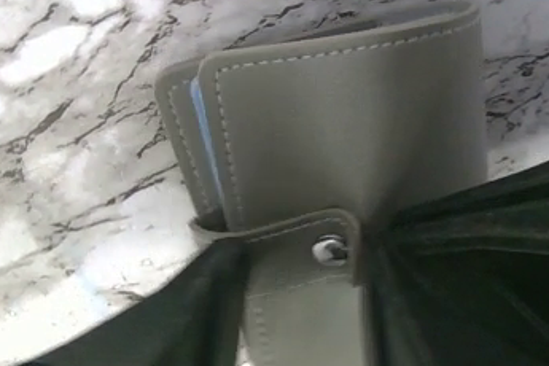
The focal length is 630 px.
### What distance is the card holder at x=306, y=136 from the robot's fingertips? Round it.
3cm

